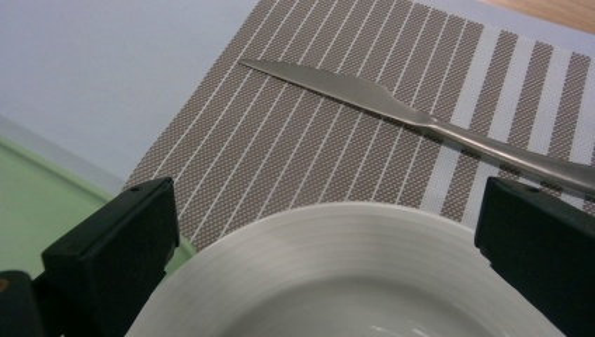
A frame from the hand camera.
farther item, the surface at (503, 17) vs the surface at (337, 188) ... the surface at (503, 17)
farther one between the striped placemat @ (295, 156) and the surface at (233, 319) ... the striped placemat @ (295, 156)
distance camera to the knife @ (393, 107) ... 18.5 cm
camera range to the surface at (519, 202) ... 7.7 cm
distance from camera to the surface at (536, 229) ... 7.3 cm
